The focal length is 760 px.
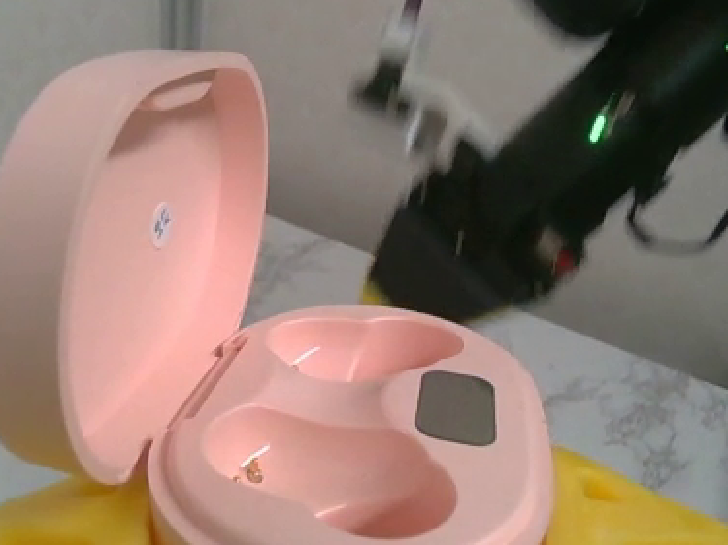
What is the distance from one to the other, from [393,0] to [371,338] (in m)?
0.730

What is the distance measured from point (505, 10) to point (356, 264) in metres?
0.289

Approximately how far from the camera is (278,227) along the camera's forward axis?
2.748 feet

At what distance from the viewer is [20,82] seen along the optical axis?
720mm

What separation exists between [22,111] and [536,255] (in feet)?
1.996

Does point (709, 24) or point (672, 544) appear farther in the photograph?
point (709, 24)

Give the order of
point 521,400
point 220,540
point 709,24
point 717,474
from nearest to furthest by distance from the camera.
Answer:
1. point 220,540
2. point 521,400
3. point 709,24
4. point 717,474

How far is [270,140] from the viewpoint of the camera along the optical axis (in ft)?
2.992

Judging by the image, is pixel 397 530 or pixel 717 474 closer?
pixel 397 530

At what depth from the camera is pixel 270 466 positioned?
0.260 ft

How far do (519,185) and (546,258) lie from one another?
3.2 centimetres

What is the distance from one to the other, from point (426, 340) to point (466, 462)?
2.9cm

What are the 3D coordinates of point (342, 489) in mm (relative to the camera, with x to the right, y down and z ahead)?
(-2, 22, 78)

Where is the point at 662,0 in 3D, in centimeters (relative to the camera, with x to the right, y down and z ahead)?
(11.7, -10.7, 29.9)

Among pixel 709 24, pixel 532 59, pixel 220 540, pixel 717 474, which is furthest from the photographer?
pixel 532 59

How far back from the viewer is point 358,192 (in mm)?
883

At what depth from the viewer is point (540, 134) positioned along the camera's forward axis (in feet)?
1.034

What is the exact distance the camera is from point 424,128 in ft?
1.140

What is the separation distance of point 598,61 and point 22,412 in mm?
291

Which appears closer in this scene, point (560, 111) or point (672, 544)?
point (672, 544)

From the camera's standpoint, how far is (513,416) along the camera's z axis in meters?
0.085

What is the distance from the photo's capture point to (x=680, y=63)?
295mm

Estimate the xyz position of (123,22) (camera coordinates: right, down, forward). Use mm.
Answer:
(-263, -273, 817)
